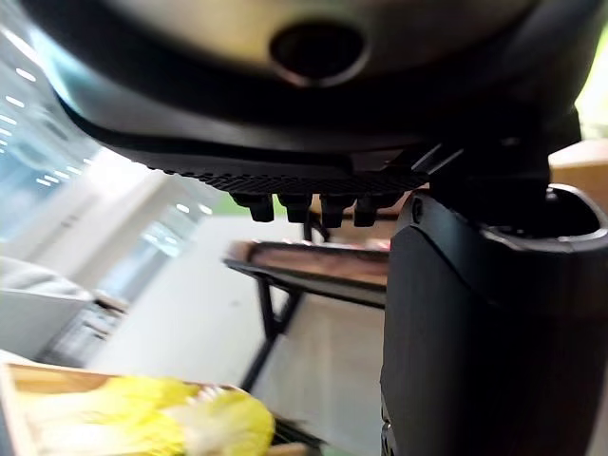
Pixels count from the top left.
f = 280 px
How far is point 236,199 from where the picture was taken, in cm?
Estimated at 10.7 centimetres.

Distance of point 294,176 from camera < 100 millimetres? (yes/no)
Yes

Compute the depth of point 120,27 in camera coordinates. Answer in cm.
Its depth is about 4.0 centimetres.

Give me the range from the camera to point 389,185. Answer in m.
Around 0.073 metres.

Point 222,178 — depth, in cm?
About 7.1 centimetres from the camera.

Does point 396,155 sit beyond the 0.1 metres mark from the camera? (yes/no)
No

